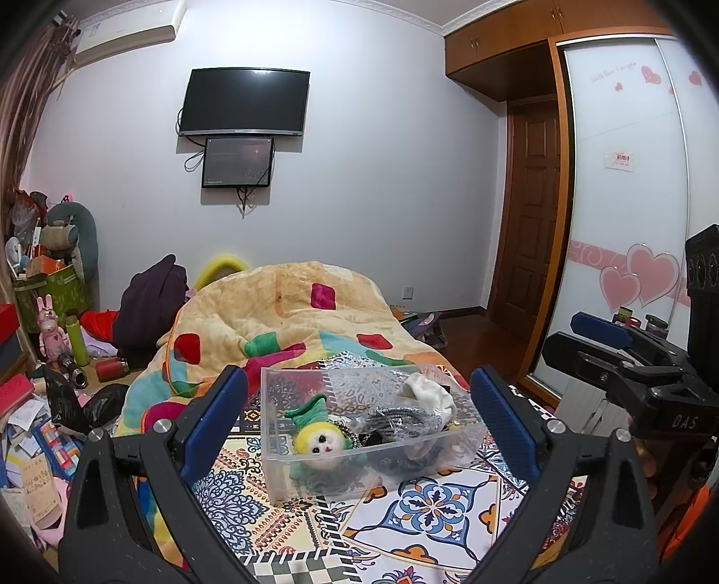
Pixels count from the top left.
Can the camera see the crinkled bag right now? (Y/N)

Y

Where in the image do you see a doll, and how far from the camera (in meters)? Answer "absent" if you can't see it.

column 321, row 443, 0.225 metres

Estimate the camera's range to the quilt at column 288, row 324. Report lengths in meters. Answer "absent" if you can't see it.

0.750

